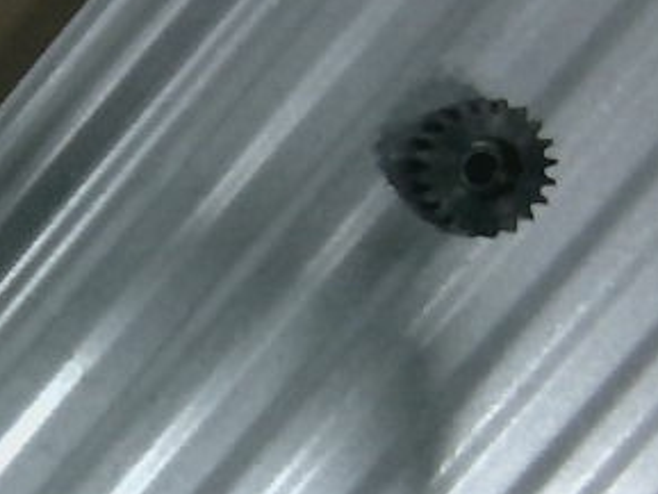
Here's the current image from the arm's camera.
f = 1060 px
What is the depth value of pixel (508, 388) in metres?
0.179 m

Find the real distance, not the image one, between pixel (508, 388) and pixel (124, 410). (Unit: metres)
0.063 m

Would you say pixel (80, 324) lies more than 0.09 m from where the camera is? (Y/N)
Y

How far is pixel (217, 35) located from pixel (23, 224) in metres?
0.043 m

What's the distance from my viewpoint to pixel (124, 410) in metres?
0.170 m

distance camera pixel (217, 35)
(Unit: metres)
0.169 m

